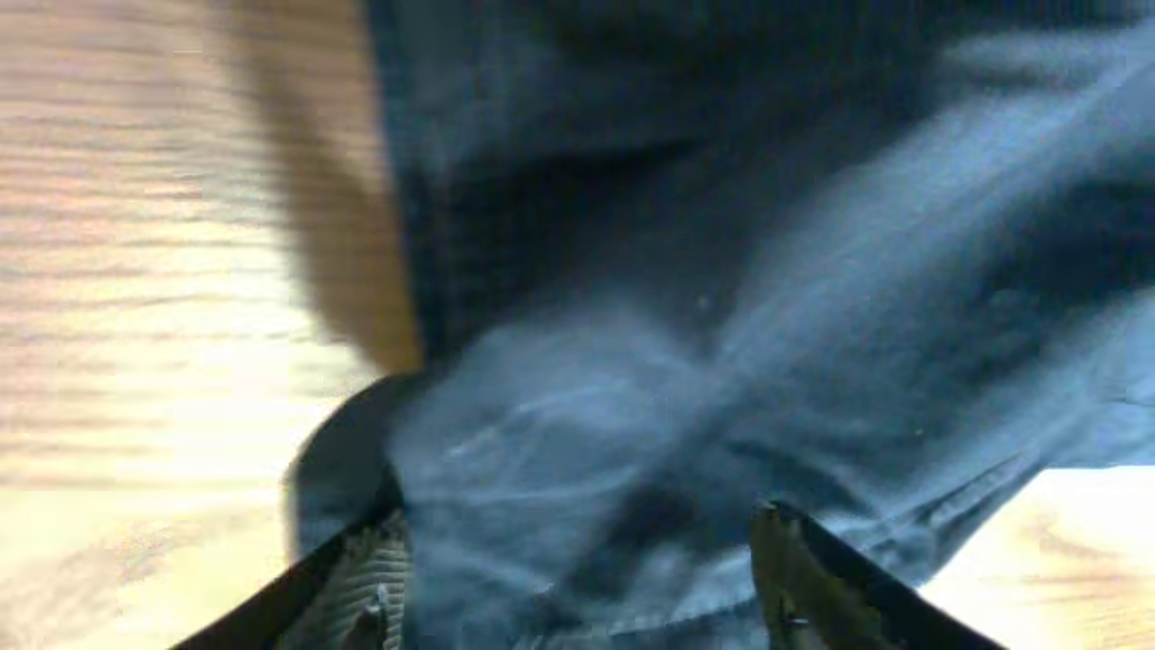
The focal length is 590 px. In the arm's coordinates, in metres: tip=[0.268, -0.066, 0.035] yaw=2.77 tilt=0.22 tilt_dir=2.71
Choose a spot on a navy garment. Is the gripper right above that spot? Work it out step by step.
Navy garment: at (885, 369)
Spot straight below the gripper: (533, 379)
Error right in the picture: about 0.087 m
Error up in the picture: about -0.003 m
Picture right, in the arm's axes = (cos(yaw), sin(yaw)) = (cos(2.77), sin(2.77)) = (-0.932, 0.363)
Picture up, in the arm's axes = (-sin(yaw), cos(yaw)) = (-0.363, -0.932)
Move = error right * picture right + error up * picture up = 0.087 * (-0.932, 0.363) + (-0.003) * (-0.363, -0.932) = (-0.080, 0.034) m
New position = tip + move = (0.268, -0.066) + (-0.080, 0.034) = (0.188, -0.032) m
Distance to move = sqrt((-0.080)^2 + 0.034^2) = 0.087 m
Lined up (within 0.02 m)? 0.087 >= 0.02, so no
